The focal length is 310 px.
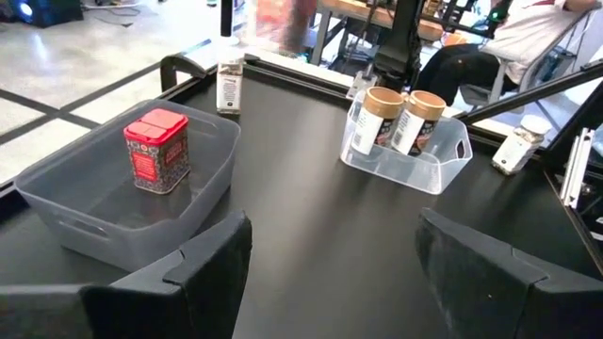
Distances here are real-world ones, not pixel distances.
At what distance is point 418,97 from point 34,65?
117.88 inches

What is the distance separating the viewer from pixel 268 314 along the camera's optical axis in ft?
0.985

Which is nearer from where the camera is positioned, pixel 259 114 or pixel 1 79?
pixel 259 114

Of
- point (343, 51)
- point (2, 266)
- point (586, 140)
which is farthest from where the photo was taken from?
point (343, 51)

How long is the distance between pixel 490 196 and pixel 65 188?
0.618m

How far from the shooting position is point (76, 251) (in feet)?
1.025

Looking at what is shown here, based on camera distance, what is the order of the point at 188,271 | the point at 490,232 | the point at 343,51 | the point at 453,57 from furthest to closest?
the point at 343,51 > the point at 453,57 > the point at 490,232 > the point at 188,271

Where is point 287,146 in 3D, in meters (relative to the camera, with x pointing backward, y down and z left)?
(-0.533, -0.045, 0.029)

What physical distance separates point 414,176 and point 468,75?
260.5 centimetres

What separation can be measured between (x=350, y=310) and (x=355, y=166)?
25.7cm

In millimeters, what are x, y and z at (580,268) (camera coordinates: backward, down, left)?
(-433, 139, -397)

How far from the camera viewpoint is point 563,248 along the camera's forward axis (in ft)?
1.513

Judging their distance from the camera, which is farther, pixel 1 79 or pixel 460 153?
pixel 1 79

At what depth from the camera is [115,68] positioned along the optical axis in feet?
8.322

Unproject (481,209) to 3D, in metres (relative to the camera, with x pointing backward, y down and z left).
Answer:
(-0.498, 0.061, -0.292)

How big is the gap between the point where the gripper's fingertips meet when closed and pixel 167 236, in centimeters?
23.1

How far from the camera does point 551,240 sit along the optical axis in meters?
0.470

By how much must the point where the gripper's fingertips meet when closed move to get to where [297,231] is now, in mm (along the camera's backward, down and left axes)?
(-281, 56, 19)

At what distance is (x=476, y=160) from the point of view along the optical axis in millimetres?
622

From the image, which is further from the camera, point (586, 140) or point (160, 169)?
point (586, 140)

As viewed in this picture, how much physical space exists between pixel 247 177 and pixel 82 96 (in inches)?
90.55

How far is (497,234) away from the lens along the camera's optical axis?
0.457 metres

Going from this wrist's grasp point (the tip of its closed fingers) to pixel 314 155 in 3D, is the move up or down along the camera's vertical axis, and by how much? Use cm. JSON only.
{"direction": "up", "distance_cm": 4.8}

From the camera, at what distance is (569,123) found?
0.605 m

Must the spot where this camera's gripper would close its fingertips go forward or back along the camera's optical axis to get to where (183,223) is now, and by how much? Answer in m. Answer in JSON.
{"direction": "forward", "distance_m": 0.197}

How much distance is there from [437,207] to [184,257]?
0.476 m

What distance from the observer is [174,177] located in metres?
0.389
